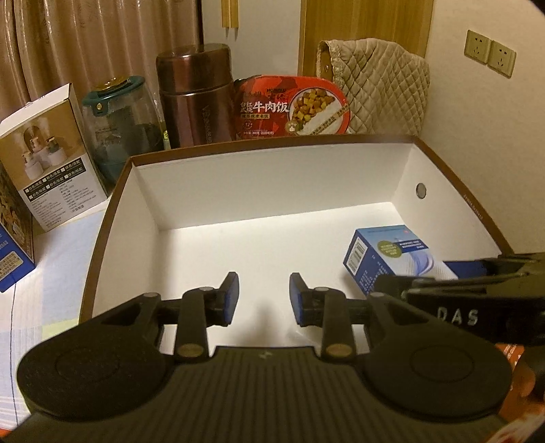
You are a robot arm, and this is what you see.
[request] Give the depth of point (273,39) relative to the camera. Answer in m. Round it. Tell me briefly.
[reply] Point (273,39) sits 0.52 meters from the camera.
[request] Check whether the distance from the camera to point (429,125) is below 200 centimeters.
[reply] Yes.
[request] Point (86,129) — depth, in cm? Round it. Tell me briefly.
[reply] Point (86,129) appears at a camera distance of 28 centimeters.
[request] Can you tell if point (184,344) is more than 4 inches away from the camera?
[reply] No.
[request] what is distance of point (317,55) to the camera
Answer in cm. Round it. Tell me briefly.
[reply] Point (317,55) sits 46 centimeters from the camera.
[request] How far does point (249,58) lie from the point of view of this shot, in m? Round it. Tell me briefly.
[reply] Relative to the camera, point (249,58) sits at a depth of 0.66 meters.
